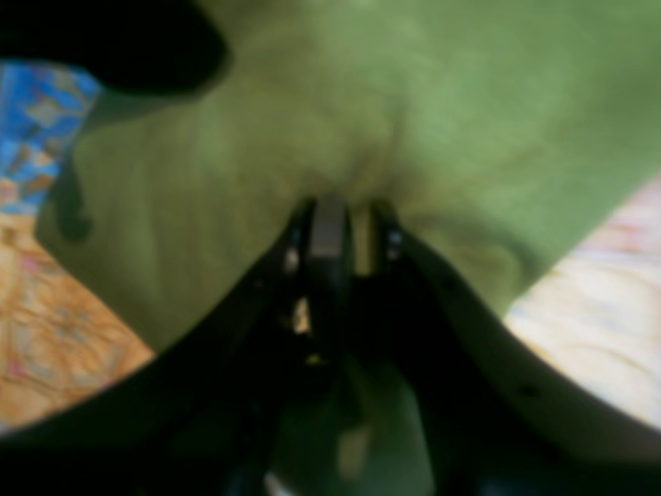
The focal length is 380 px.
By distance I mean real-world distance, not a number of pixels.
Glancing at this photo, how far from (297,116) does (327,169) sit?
0.069 ft

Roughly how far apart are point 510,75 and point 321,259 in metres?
0.089

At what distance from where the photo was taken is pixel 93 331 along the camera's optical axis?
0.529 feet

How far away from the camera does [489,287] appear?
12.1 centimetres

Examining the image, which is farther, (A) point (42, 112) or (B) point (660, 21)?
(A) point (42, 112)

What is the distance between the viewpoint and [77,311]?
0.534ft

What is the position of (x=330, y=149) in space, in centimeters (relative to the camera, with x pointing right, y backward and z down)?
(0.0, -12.6, -3.3)

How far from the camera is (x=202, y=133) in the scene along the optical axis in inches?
5.29

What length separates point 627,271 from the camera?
128 millimetres

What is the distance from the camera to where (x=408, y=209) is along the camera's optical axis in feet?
0.404

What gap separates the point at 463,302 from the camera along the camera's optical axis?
74 millimetres

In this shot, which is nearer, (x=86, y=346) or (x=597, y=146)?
(x=597, y=146)

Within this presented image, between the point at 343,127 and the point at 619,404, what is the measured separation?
13.4 centimetres

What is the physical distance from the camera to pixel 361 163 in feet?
0.409

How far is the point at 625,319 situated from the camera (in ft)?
0.415

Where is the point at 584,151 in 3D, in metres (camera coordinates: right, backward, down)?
(0.083, -0.119, -0.032)

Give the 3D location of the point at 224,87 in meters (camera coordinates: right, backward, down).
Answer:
(-0.037, -0.134, -0.056)

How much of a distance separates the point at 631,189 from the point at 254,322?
0.426 ft

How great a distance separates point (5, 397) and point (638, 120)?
0.871ft

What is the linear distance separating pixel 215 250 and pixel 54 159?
0.311 feet

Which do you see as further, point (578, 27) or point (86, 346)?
point (86, 346)
